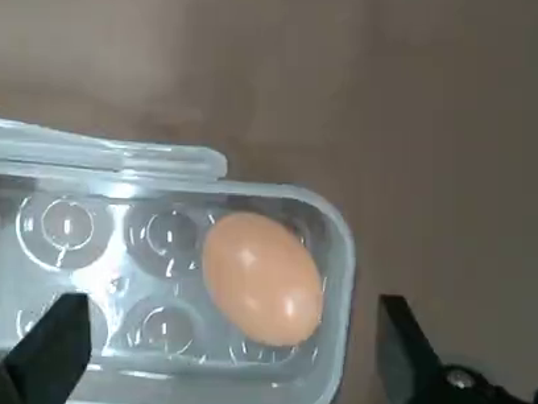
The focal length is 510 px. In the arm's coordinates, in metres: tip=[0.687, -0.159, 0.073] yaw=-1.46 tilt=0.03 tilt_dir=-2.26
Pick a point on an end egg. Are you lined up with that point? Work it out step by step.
End egg: at (261, 277)
Where the gripper would land: (241, 257)
Gap right in the picture ≈ 0.008 m
Gap up in the picture ≈ -0.008 m
Picture right, in the arm's axes = (cos(yaw), sin(yaw)) = (cos(-1.46), sin(-1.46)) = (0.111, -0.994)
Picture up, in the arm's axes = (-sin(yaw), cos(yaw)) = (0.994, 0.111)
Move = gap right · picture right + gap up · picture up = 0.008 · (0.111, -0.994) + (-0.008) · (0.994, 0.111) = (-0.007, -0.009) m
Goal = tip + move = (0.687, -0.159) + (-0.007, -0.009) = (0.680, -0.168) m
Distance to move = √((-0.007)² + (-0.009)²) = 0.011 m
Lined up (within 0.02 m)? 0.011 < 0.02, so yes
